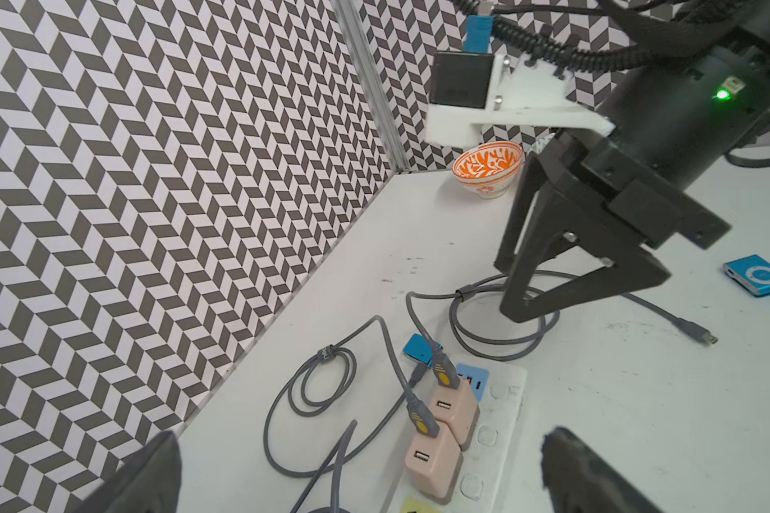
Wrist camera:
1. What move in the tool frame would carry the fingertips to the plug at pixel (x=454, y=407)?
right: 9.3 cm, down: 18.5 cm, forward: 15.9 cm
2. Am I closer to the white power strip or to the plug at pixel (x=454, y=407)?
the plug
